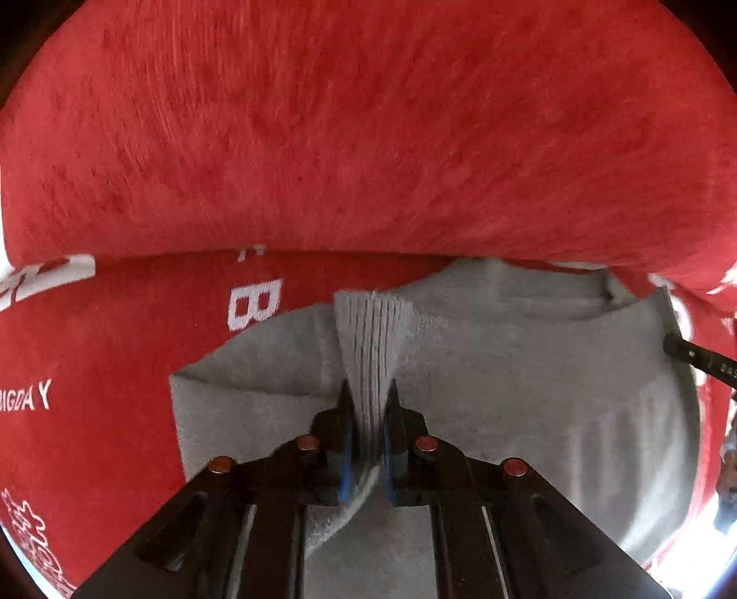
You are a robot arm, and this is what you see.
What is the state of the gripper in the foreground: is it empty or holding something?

Holding grey fabric

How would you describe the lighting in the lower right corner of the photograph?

The lower right corner is very bright and appears overexposed.

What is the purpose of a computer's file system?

A file system organizes how data is stored, named and retrieved on a storage device.

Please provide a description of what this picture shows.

A black gripper pinches a piece of grey knitted fabric lying on a red surface with white lettering, while a large, plush red object fills the upper part of the view and another dark gripper appears at the right edge.

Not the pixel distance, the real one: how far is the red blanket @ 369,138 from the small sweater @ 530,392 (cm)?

15

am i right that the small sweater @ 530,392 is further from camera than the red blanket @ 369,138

Yes.

